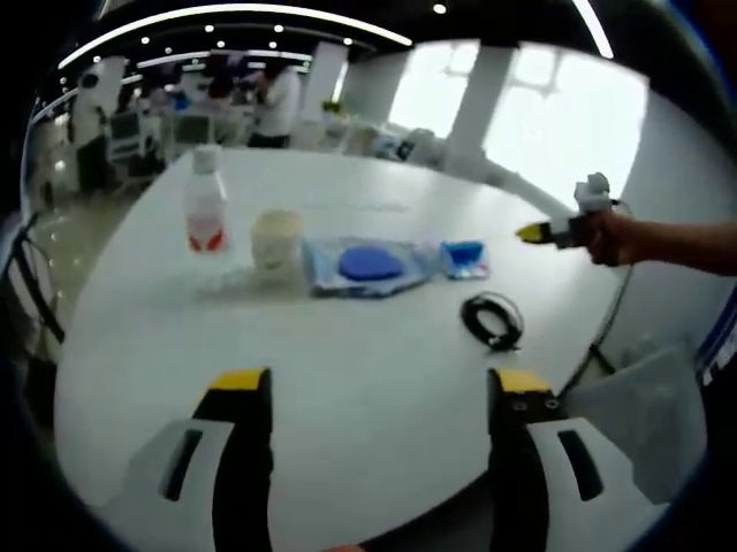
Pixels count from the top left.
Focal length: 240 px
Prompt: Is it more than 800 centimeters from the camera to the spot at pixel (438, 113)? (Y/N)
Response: N

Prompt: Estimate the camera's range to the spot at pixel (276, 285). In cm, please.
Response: 30.2 centimeters

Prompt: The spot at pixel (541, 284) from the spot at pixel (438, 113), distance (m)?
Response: 3.591 meters

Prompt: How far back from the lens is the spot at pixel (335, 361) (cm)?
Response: 24.1 centimeters

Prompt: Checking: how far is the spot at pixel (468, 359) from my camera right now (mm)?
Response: 288 millimeters

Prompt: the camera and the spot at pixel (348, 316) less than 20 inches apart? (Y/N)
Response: Y

